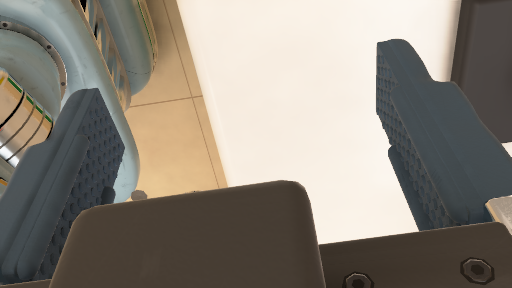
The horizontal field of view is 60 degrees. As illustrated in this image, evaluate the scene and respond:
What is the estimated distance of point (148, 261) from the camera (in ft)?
0.163

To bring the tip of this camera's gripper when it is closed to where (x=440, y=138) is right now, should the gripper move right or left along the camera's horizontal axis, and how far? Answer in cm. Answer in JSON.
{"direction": "right", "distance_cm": 4.9}

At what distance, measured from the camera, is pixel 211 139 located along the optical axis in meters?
1.372

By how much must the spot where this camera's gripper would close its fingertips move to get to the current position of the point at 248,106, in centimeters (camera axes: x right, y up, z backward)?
(0.0, 0.9, -14.3)

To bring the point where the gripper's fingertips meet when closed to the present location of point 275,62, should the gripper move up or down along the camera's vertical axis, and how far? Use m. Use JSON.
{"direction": "up", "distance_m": 0.035}

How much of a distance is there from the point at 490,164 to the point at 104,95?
65.4 cm

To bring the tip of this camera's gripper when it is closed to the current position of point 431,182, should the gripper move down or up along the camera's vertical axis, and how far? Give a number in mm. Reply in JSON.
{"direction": "down", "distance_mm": 26}

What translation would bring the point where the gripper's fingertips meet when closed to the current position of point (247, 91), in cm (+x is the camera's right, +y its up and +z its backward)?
(0.0, 1.9, -13.5)

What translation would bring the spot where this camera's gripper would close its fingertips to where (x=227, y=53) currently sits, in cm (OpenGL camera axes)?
(-1.3, 4.0, -11.7)

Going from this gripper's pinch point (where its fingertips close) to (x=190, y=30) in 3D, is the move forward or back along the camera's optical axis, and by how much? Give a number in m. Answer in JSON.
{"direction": "forward", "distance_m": 0.109}

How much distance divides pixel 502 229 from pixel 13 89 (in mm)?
491

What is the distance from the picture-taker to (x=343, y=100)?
30.0cm

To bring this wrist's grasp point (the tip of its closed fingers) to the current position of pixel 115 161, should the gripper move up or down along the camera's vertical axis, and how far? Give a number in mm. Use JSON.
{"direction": "down", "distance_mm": 22}

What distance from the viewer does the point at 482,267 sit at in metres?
0.066

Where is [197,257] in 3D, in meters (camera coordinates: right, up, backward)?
(-0.007, -0.013, -0.049)

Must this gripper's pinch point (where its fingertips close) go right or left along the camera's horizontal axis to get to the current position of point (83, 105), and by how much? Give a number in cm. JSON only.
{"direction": "left", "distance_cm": 5.1}

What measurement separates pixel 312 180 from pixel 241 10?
0.487 ft

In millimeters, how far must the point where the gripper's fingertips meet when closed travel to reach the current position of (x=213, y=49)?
125

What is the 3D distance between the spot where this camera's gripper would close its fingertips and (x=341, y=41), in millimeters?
137

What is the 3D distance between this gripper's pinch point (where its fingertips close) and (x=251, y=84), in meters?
0.134
